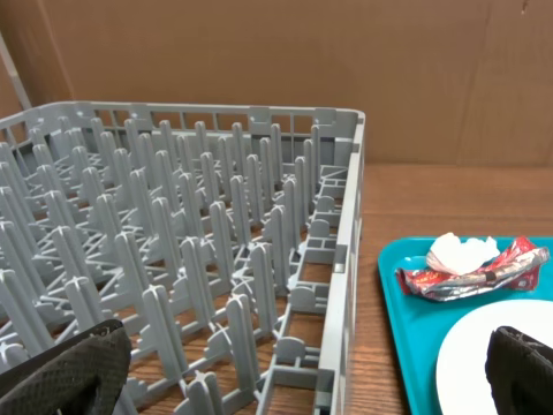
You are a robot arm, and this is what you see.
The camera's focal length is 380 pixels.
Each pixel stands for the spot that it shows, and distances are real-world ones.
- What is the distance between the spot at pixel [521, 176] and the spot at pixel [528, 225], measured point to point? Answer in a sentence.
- I get 5.7 inches.
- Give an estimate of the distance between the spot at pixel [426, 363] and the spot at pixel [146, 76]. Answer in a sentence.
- The distance is about 22.1 inches.
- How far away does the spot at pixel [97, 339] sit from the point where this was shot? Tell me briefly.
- Somewhere near 3.4 inches.
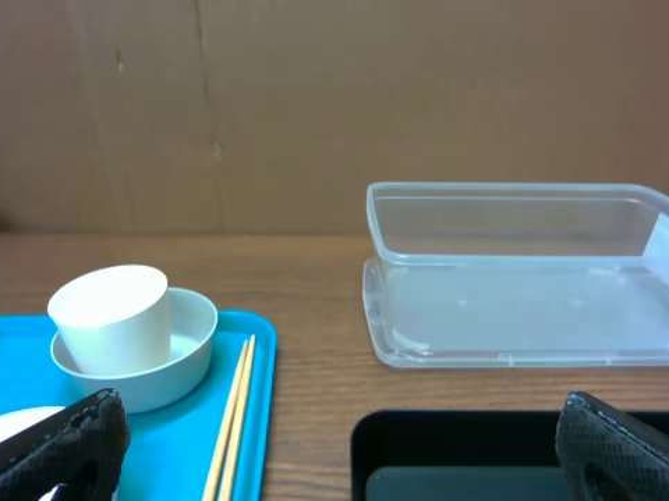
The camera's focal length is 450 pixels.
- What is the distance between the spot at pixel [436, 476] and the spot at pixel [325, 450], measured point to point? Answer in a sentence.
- I get 3.0 inches.
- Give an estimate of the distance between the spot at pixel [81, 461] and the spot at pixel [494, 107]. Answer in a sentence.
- The distance is about 23.0 inches.
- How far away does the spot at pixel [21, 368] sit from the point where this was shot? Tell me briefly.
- Somewhere near 15.1 inches.
